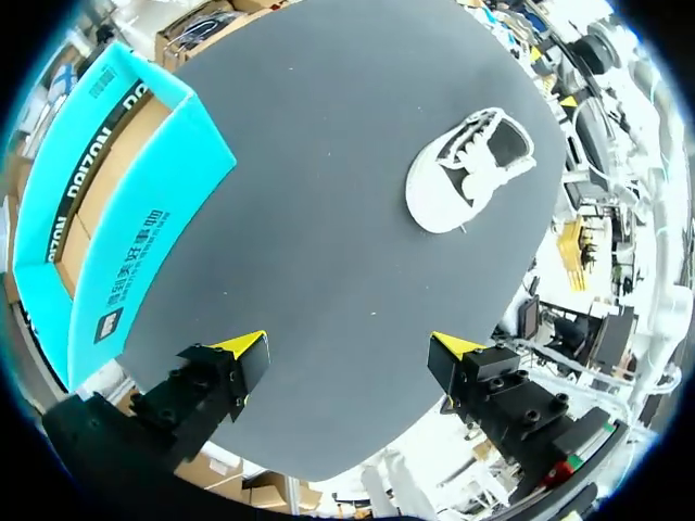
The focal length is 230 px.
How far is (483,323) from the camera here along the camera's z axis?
0.34m

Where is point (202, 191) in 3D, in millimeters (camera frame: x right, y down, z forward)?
(-158, -68, 203)

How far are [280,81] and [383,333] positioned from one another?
0.36 meters

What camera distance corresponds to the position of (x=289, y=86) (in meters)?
0.23

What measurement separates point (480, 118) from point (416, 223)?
18.3cm

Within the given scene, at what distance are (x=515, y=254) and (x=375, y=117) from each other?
1.107 ft

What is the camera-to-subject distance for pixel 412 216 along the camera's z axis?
28.5 centimetres

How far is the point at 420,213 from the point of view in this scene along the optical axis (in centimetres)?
26.5

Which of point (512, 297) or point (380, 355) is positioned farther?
point (512, 297)

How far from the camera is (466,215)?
0.25m

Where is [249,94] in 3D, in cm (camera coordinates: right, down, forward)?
(-13.0, -20.7, 22.3)

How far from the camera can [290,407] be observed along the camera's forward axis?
10.43 inches

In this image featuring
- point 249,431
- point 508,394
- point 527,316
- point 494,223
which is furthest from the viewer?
point 527,316

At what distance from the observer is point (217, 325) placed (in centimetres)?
23.6

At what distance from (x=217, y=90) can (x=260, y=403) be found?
1.426 ft

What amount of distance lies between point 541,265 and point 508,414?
7.016 ft

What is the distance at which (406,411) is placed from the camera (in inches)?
12.31

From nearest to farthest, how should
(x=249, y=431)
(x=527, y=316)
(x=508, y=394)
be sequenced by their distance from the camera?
(x=508, y=394), (x=249, y=431), (x=527, y=316)

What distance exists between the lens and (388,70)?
265 mm

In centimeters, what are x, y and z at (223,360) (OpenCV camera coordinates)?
(-4.8, 4.0, 7.1)

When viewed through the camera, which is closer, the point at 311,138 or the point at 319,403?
the point at 311,138

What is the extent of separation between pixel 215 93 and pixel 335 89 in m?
0.16

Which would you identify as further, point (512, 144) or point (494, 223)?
point (494, 223)
